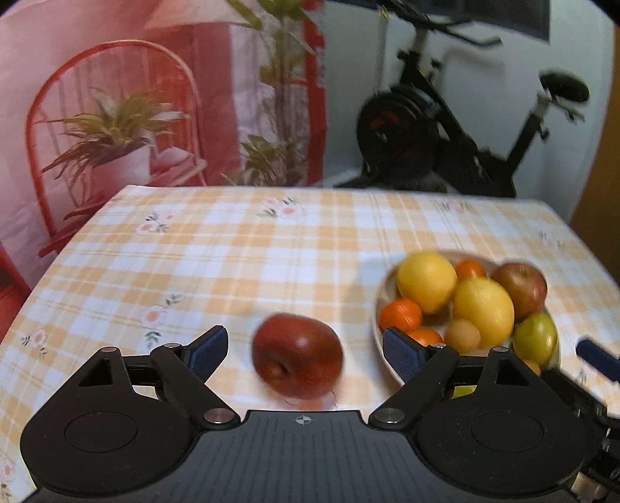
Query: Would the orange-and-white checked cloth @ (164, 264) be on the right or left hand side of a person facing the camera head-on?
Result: right
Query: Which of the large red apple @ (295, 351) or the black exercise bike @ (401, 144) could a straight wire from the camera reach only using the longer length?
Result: the black exercise bike
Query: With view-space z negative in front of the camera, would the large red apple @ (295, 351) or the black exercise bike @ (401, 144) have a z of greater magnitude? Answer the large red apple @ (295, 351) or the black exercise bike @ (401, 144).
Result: the black exercise bike
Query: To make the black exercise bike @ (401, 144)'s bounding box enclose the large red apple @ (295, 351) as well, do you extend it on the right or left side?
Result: left
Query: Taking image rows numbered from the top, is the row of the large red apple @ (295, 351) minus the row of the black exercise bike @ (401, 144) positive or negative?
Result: positive
